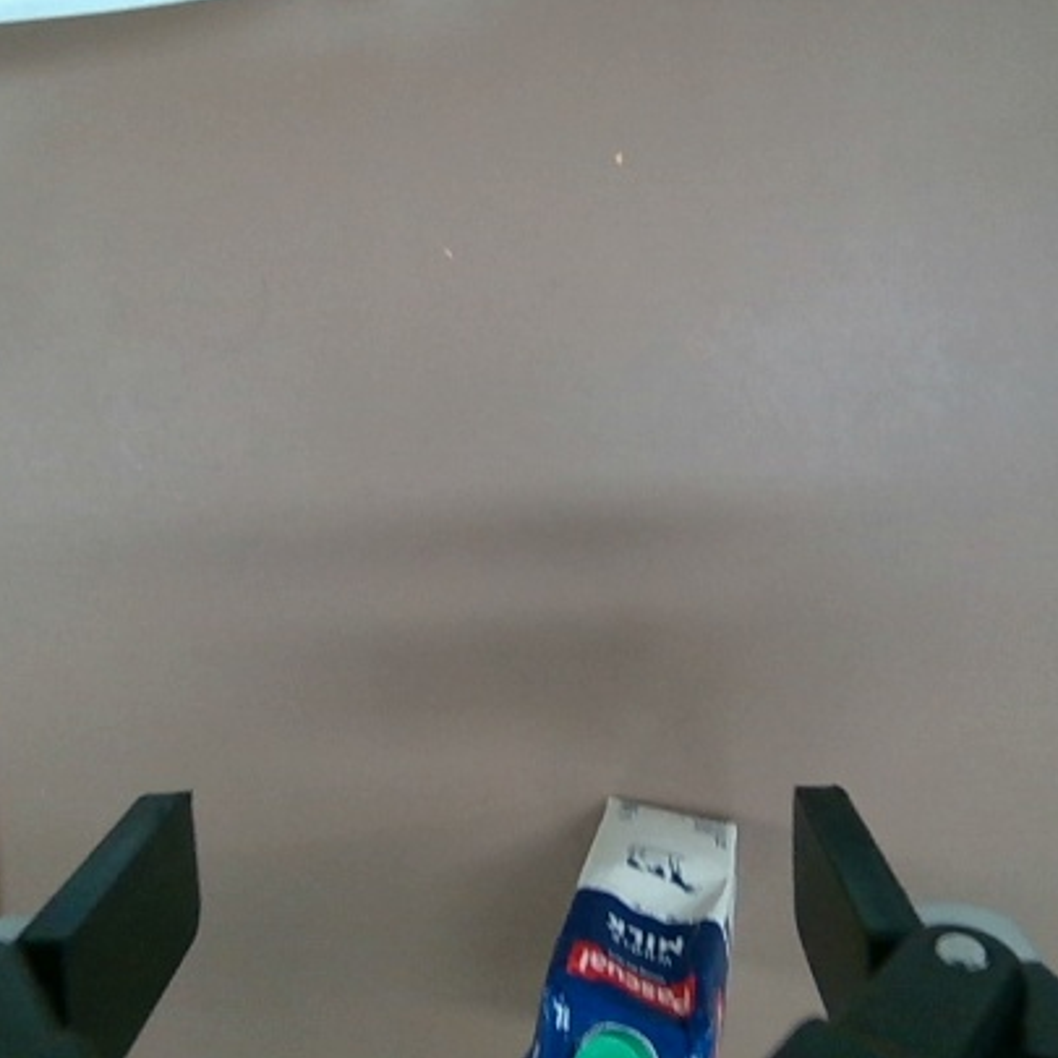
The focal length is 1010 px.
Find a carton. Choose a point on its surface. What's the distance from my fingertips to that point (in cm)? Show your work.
Where the fingertips would meet: at (496, 805), depth ~ 16.4 cm
Carton: at (641, 944), depth ~ 44.8 cm
Ahead = object depth - fingertip depth = 44.8 - 16.4 = 28.4 cm
Right of the fingertips ~ 4.6 cm
Down from the fingertips ~ 16.6 cm
Straight-line distance = sqrt(ahead**2 + right**2 + down**2) = sqrt(28.4**2 + 4.6**2 + 16.6**2) = 33.2 cm
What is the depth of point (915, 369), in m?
0.560
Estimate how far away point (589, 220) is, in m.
0.591
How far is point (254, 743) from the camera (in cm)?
62.5
